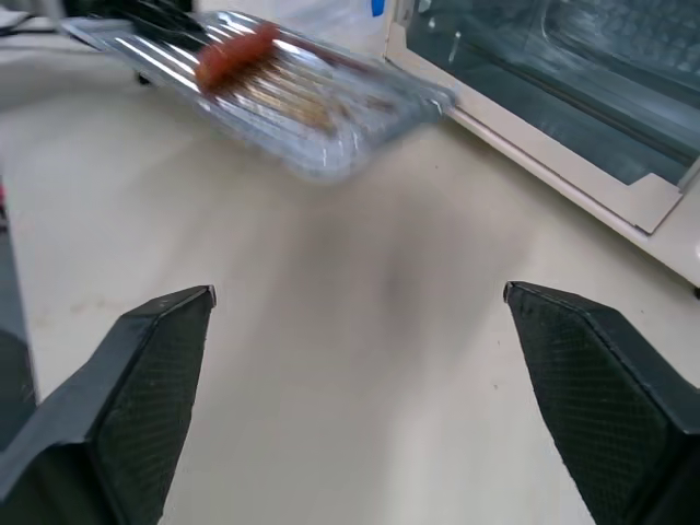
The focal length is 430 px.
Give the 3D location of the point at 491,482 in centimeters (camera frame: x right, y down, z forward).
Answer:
(5.8, 8.7, 16.9)

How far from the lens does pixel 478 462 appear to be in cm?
17.5

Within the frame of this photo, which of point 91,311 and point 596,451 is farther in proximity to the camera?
point 91,311

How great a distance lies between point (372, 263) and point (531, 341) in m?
0.15

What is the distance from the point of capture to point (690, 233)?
0.746 ft

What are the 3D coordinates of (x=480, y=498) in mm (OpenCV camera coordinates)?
(53, 92, 166)

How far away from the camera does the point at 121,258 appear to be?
8.99 inches

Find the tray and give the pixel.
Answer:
(295, 94)

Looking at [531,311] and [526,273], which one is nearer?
[531,311]

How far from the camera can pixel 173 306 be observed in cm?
8.1

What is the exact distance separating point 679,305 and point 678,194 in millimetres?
66

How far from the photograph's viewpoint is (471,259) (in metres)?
0.25

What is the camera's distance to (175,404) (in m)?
0.08

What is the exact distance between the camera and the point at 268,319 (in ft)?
0.69

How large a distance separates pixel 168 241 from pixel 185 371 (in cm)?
17.2

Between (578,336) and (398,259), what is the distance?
0.17 metres

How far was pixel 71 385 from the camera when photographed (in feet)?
0.20

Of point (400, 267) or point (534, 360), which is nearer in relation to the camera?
point (534, 360)
